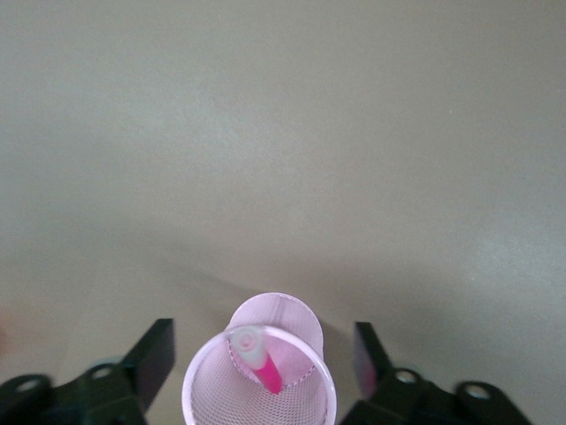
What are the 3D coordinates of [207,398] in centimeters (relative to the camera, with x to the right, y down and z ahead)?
(-5.2, 12.1, 22.5)

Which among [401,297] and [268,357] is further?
[401,297]

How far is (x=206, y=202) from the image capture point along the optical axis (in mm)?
295

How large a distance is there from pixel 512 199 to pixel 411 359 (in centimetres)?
15.5

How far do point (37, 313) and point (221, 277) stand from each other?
0.572 feet

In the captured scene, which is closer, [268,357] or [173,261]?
[268,357]

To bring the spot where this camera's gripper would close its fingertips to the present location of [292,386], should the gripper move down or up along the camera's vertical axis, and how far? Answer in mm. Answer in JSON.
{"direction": "down", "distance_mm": 76}

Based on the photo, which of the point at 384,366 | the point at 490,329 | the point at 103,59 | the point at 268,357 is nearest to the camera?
the point at 384,366

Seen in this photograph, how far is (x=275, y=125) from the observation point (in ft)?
0.950

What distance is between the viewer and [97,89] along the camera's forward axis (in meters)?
0.300

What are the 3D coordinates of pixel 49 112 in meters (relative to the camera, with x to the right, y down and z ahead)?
(-0.211, -0.093, 0.304)

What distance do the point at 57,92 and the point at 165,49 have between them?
10.5 cm

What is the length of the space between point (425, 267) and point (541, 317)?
101mm

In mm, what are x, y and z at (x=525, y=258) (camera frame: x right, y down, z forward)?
(195, 34, 276)

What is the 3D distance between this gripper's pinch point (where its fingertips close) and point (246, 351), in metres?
0.024

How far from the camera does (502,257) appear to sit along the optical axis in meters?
0.277

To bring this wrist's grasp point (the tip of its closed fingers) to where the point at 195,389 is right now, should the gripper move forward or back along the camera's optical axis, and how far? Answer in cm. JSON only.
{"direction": "forward", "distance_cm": 4.6}

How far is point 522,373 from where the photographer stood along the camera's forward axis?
278mm

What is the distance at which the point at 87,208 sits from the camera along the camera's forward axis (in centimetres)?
30.3

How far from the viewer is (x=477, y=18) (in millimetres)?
275

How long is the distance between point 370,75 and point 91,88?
243 millimetres

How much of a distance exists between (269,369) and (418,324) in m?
0.134

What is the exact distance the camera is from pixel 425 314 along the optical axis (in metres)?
0.283

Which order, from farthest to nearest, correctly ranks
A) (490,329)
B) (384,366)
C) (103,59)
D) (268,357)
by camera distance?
(103,59) > (490,329) > (268,357) > (384,366)

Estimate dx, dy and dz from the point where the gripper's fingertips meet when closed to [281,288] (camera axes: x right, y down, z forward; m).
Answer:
(0.007, -0.001, 0.127)

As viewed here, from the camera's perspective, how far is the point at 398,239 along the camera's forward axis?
28.4cm

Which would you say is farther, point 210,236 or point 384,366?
point 210,236
